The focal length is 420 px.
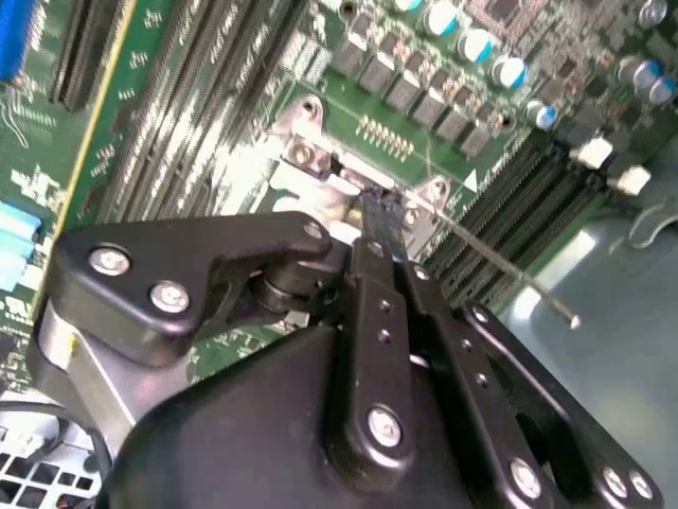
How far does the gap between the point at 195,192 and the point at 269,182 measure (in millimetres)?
27

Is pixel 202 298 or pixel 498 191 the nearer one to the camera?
pixel 202 298

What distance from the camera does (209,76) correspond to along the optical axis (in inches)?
5.19

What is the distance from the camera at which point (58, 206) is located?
0.505 ft

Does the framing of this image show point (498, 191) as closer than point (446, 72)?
No

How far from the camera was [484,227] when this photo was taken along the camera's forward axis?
0.546ft

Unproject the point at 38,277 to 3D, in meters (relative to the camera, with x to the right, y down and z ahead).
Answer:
(-0.122, 0.010, 0.170)

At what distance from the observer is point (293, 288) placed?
4.31 inches

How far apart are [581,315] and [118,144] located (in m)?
0.18

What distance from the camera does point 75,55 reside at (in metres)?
0.12

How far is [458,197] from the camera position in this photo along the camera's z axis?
0.16 meters

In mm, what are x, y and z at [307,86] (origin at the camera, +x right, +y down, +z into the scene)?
(-10, -54, 136)

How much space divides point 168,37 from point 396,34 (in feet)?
0.23

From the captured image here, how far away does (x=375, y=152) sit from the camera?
0.489 ft

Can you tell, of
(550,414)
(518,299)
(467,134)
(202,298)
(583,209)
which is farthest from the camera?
(518,299)

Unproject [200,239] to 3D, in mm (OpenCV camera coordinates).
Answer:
(-28, -3, 86)

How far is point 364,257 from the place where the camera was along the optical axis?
11.3 centimetres

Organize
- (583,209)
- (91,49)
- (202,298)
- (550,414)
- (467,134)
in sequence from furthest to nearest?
(583,209)
(467,134)
(91,49)
(550,414)
(202,298)

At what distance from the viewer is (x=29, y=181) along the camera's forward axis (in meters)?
0.15

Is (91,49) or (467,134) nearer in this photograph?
(91,49)

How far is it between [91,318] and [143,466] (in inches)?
1.08

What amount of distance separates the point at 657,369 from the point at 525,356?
55 mm

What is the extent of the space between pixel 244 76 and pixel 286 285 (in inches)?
2.78
